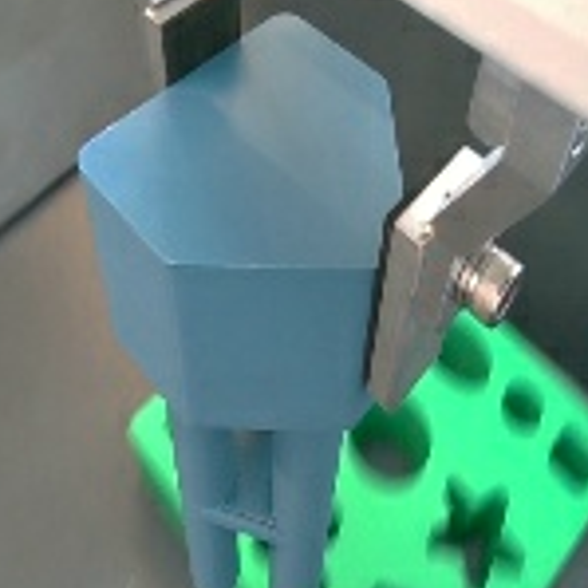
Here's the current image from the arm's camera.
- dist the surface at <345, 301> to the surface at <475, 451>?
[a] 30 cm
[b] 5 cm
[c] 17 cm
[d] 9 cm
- [a]
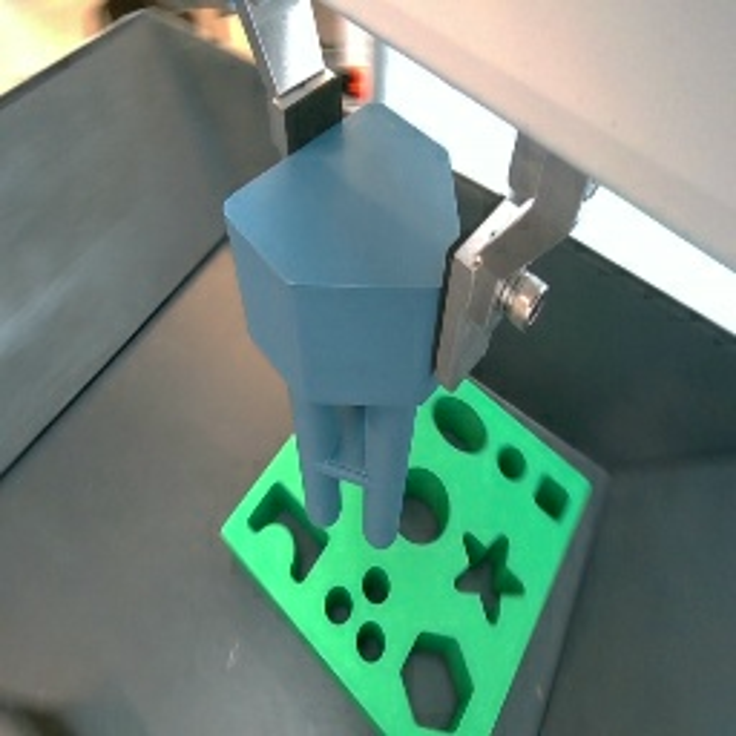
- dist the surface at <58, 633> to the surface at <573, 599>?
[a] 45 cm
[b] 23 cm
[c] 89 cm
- [a]
